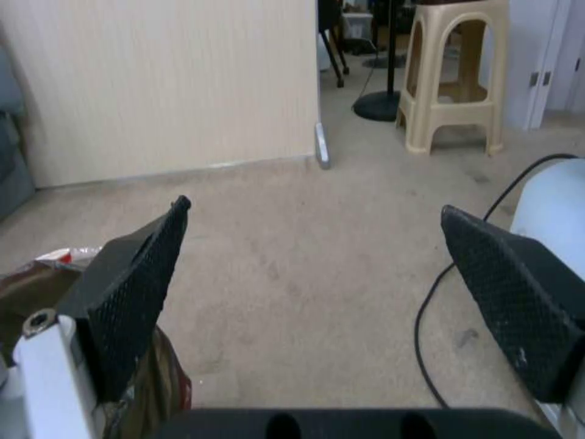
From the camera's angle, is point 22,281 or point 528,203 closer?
point 22,281

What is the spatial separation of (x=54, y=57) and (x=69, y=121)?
0.177 m

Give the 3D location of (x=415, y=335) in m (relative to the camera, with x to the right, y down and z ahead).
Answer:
(0.238, 0.170, 0.584)

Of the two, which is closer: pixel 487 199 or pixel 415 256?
pixel 415 256

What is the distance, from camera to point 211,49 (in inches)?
44.46

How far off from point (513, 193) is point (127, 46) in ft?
4.609

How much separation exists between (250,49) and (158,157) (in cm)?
50.8

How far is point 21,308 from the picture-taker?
14.05 inches

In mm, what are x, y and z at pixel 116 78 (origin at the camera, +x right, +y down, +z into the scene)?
(-681, -403, 1133)

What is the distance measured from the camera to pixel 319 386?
522 mm

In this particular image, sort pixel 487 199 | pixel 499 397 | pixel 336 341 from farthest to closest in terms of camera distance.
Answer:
1. pixel 487 199
2. pixel 336 341
3. pixel 499 397

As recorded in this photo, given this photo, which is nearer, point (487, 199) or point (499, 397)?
point (499, 397)

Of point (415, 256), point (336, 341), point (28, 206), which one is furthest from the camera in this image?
point (28, 206)

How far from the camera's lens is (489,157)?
1.169 metres

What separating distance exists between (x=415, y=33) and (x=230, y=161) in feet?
2.960

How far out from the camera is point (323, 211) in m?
0.965

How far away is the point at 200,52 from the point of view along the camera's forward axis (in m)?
1.129

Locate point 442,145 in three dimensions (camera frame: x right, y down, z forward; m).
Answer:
(0.646, -0.242, 1.296)

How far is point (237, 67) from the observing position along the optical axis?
116.0 centimetres

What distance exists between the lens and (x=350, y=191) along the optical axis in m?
1.049

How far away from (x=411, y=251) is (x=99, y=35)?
1202 mm

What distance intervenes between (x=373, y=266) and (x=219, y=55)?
2.744 ft

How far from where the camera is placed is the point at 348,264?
2.492ft
